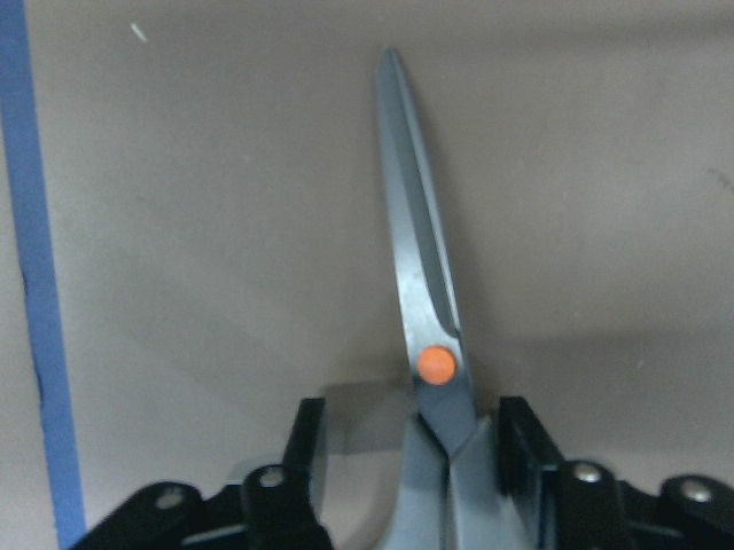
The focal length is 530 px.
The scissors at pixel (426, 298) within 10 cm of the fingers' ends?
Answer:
Yes
